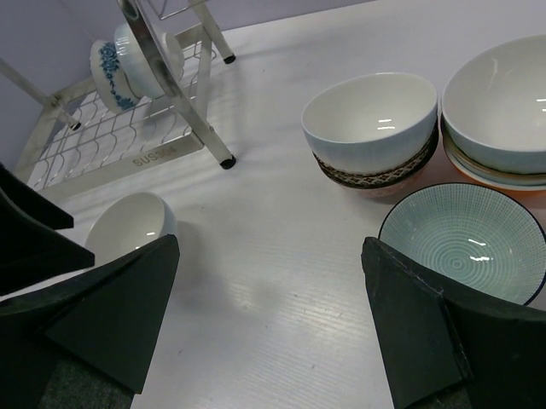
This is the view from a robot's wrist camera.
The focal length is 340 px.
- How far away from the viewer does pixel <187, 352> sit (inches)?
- 13.6 inches
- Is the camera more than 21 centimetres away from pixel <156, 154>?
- Yes
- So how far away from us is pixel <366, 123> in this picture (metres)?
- 0.327 metres
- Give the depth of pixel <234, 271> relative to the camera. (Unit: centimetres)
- 37.7 centimetres
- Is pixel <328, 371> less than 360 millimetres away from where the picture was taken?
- Yes
